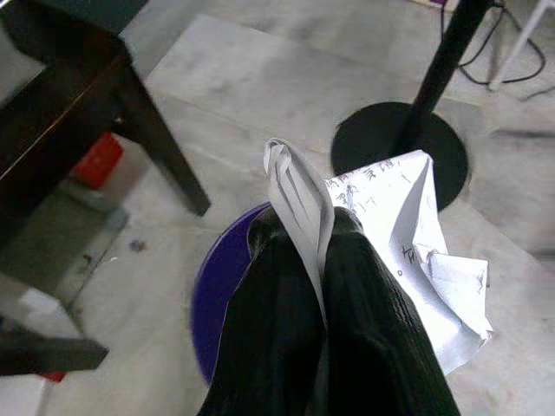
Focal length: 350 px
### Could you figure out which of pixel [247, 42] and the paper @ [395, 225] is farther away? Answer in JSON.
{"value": "pixel [247, 42]"}

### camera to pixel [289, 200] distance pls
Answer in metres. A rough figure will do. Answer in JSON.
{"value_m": 0.07}

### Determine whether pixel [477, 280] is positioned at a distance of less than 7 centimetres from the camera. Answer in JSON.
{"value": false}

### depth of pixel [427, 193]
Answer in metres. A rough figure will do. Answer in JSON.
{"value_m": 0.13}

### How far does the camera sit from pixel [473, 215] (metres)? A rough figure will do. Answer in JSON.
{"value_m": 0.73}

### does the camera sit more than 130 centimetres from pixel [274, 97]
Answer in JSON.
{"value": false}

